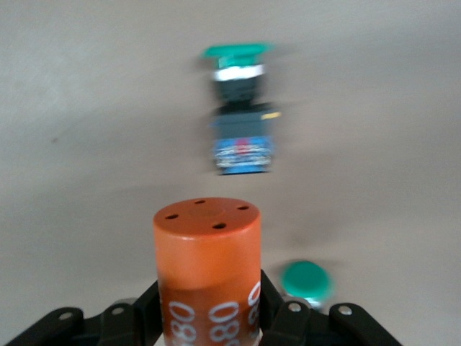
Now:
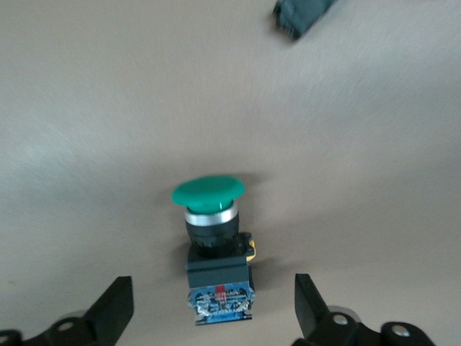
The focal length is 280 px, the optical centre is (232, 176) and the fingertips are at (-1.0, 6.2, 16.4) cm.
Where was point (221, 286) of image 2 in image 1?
[244, 139]
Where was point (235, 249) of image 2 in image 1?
[261, 106]
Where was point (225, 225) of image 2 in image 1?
[251, 81]
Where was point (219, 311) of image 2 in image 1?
[240, 162]
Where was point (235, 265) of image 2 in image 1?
[258, 120]
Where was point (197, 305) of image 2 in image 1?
[220, 157]
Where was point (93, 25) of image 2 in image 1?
out of view
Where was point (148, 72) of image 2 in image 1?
out of view
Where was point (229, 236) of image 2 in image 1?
[254, 92]
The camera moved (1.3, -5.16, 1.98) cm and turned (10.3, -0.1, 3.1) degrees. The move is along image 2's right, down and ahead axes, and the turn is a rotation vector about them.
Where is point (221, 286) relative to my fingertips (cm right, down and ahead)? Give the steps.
Match in image 1: (244, 139)
Lens distortion: small
With the camera's turn undone = (244, 139) rotated by (-10.3, 0.1, -3.1) degrees = (244, 189)
Parallax in y = 189 - 286 = -97 px
Pixels from centre = 189 - 176 = 13 px
Depth = (focal length · move down - pixels from centre · move ahead) / parallax = (280 · (-5.16) - 13 · 1.98) / (-97) = (-1444.8 - 25.74) / (-97) = -1470.54 / (-97) = 15.2 cm
Right of the camera = (x - centre x) · depth / focal length = (221 - 232) · 15.2 / 280 = -0.6 cm
Down from the camera = (y - centre y) · depth / focal length = (286 - 176) · 15.2 / 280 = 6.0 cm
Offset = (right, down, depth) - fingertips = (-0.6, 6.0, 15.2) - (-1.0, 6.2, 16.4) = (0.4, -0.2, -1.2) cm
If I closed now, would that point be between the fingertips? yes
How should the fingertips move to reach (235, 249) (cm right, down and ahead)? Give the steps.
Match in image 1: (261, 106)
Lens distortion: small
With the camera's turn undone = (261, 106) rotated by (-10.3, 0.1, -3.1) degrees = (258, 156)
Parallax in y = 156 - 249 = -93 px
Pixels from centre = 156 - 176 = -20 px
Depth = (focal length · move down - pixels from centre · move ahead) / parallax = (280 · (-5.16) - (-20) · 1.98) / (-93) = (-1444.8 - (-39.6)) / (-93) = -1405.2 / (-93) = 15.1 cm
Right of the camera = (x - centre x) · depth / focal length = (235 - 232) · 15.1 / 280 = 0.2 cm
Down from the camera = (y - centre y) · depth / focal length = (249 - 176) · 15.1 / 280 = 3.9 cm
Offset = (right, down, depth) - fingertips = (0.2, 3.9, 15.1) - (-1.0, 6.2, 16.4) = (1.2, -2.3, -1.3) cm
If I closed now, would that point be between the fingertips? no
